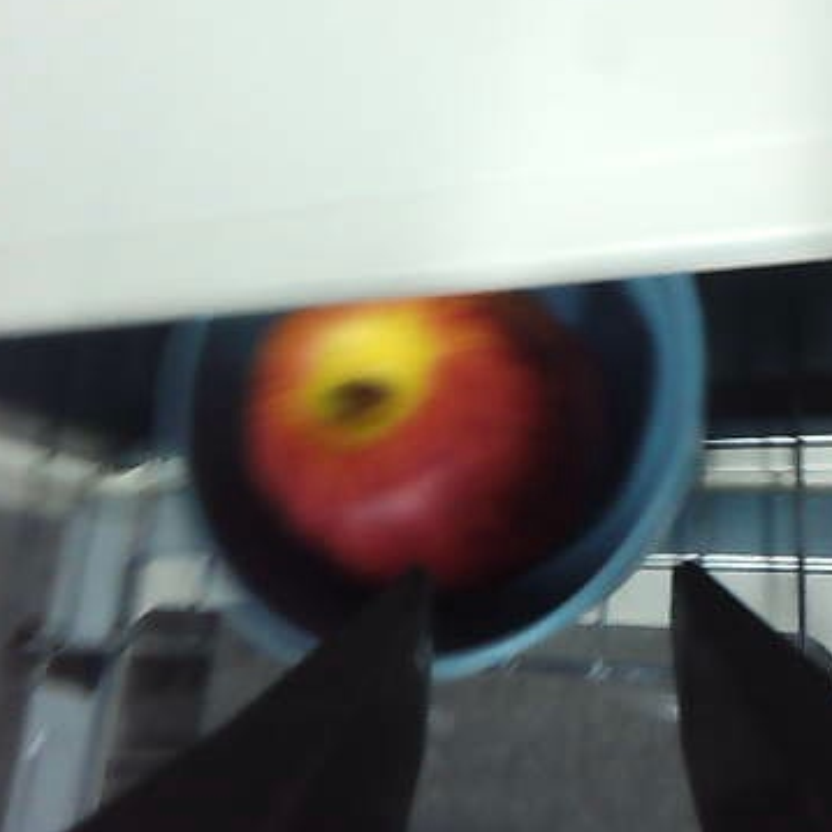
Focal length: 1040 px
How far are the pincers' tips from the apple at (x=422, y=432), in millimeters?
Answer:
85 millimeters
